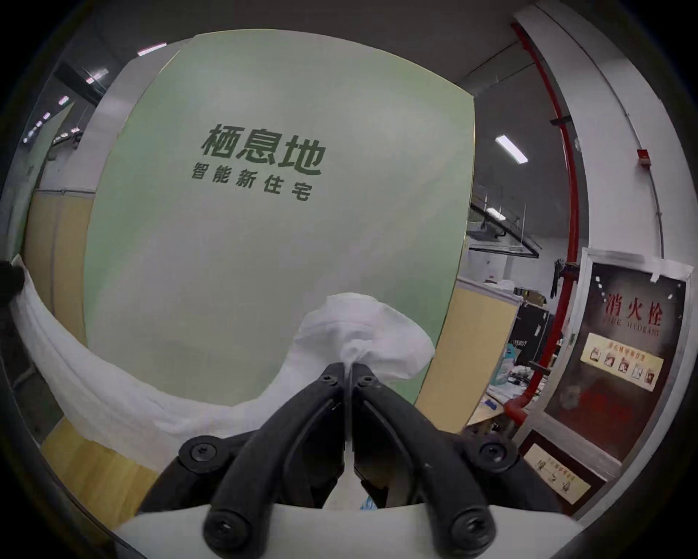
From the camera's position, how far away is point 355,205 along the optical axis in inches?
17.53

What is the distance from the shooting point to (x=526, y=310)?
1997 mm

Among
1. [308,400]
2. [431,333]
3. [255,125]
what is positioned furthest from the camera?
[431,333]

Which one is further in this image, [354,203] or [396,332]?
[354,203]

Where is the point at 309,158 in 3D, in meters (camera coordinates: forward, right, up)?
(0.413, -0.089, 0.275)

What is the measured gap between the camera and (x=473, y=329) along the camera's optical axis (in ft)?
1.95

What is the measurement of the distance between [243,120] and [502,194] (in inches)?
275.43

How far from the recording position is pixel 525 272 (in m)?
5.94

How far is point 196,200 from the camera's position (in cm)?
36.5

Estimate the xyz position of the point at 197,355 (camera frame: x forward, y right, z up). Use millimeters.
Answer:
(395, -368, -183)

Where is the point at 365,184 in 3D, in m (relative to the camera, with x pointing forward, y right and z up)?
(0.445, 0.037, 0.220)

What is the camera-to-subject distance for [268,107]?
0.37 metres

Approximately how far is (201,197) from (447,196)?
2.019 ft

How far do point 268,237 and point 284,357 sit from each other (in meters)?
0.27

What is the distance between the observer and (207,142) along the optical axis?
0.35 metres

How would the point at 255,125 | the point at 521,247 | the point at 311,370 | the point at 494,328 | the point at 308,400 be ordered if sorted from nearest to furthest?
the point at 308,400 < the point at 311,370 < the point at 255,125 < the point at 494,328 < the point at 521,247

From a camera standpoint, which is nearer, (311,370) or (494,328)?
(311,370)

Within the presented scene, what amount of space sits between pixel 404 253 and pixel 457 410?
0.68 metres

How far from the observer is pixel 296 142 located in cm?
40.2

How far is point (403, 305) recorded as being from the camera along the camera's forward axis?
1.607ft

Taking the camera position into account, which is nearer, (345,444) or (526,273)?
(345,444)

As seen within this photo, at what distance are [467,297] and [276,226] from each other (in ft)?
1.86

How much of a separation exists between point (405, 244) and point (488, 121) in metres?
4.60
